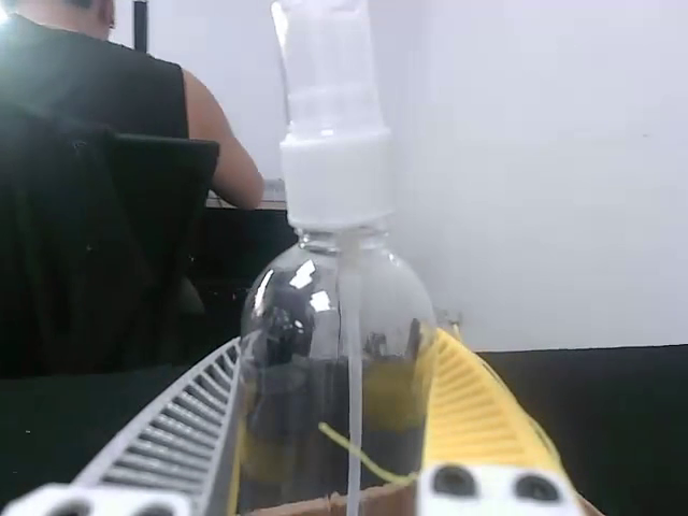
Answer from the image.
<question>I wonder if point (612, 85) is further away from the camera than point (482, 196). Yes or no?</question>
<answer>no</answer>
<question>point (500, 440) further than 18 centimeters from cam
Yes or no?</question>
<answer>no</answer>
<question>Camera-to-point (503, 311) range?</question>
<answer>113.0 centimeters.</answer>
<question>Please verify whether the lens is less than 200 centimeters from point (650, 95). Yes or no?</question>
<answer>yes</answer>
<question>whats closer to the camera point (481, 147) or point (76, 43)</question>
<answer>Point (76, 43), it seems.</answer>
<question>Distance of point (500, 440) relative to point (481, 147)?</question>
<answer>That's roughly 118.8 centimeters.</answer>
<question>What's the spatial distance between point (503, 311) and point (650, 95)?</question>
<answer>Roughly 53.9 centimeters in a straight line.</answer>
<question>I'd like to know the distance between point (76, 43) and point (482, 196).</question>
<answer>Around 91.4 centimeters.</answer>
